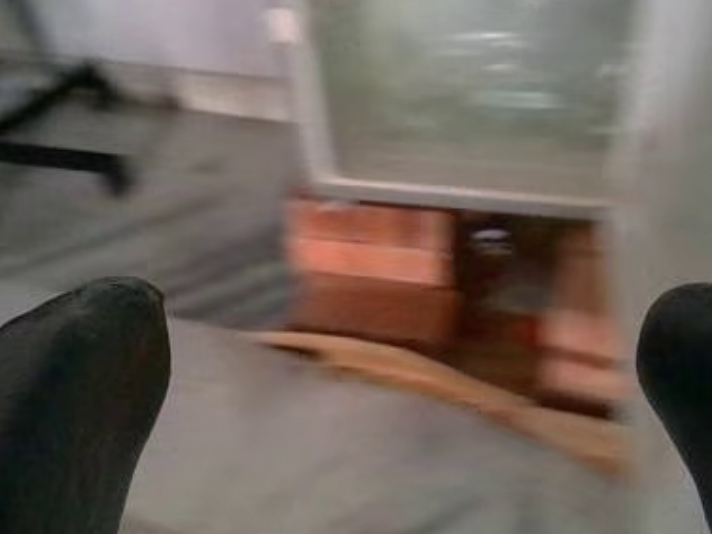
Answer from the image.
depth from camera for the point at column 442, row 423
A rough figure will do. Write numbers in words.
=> thirty-six inches
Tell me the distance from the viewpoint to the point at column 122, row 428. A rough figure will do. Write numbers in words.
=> three inches
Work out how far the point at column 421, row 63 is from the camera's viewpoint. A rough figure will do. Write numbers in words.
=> thirty-five inches
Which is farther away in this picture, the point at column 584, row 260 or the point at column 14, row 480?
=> the point at column 584, row 260
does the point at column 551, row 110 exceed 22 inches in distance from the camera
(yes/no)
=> yes
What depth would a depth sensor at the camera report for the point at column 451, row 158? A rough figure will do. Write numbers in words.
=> thirty-five inches
